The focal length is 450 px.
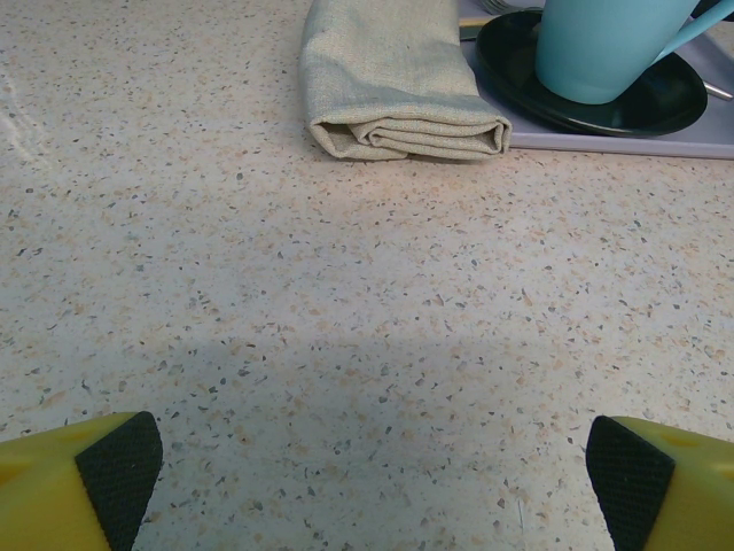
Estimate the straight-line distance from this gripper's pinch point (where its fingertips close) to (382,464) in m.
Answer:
0.067

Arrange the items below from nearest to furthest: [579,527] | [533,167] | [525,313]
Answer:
[579,527] < [525,313] < [533,167]

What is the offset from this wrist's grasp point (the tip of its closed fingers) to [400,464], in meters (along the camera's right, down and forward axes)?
(0.010, 0.031, 0.060)

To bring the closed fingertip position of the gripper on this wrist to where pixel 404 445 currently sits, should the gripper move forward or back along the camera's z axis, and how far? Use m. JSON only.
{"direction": "forward", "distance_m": 0.064}

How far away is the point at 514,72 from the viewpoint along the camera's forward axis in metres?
0.284

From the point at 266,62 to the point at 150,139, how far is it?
0.103 meters

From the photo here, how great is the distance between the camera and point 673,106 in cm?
28.1

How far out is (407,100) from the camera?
0.217m

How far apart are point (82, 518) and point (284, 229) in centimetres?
15.4

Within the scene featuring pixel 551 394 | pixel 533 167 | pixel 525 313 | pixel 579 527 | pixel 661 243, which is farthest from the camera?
pixel 533 167

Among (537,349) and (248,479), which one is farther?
(537,349)

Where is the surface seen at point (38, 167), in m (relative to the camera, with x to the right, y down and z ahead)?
(-0.166, -0.054, 0.223)

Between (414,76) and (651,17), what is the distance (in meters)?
0.129

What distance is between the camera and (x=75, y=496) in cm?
6.9

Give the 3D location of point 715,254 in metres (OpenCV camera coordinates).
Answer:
(0.179, -0.011, 0.227)

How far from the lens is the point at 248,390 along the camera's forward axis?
0.164 metres

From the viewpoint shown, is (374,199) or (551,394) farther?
(374,199)

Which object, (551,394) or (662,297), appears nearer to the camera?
(551,394)

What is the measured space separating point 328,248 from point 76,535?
15.0cm

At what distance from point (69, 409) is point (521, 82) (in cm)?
29.4

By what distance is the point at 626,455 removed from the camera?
0.080 m

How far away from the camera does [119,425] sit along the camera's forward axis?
8.2 centimetres

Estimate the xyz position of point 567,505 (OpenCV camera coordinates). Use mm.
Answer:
(68, 78, 149)

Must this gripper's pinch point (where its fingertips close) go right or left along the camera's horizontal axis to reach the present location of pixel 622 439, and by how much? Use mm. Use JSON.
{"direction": "right", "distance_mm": 46}

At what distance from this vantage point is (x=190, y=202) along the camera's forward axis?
21.7 cm

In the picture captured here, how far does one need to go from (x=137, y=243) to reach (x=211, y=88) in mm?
127

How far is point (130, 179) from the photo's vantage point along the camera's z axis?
8.78 inches
